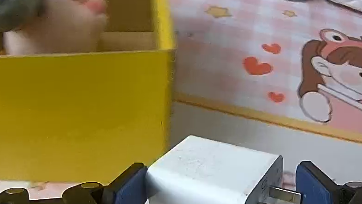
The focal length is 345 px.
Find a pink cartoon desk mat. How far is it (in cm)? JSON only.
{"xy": [361, 44], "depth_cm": 46.8}
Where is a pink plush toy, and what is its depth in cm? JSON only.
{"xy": [61, 21], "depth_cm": 23.2}
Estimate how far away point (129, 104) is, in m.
0.192
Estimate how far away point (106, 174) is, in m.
0.232
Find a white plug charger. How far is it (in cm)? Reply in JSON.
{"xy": [218, 185], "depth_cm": 12.8}
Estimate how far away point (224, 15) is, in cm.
46.4
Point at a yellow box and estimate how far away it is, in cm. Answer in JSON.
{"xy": [15, 108], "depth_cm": 17.7}
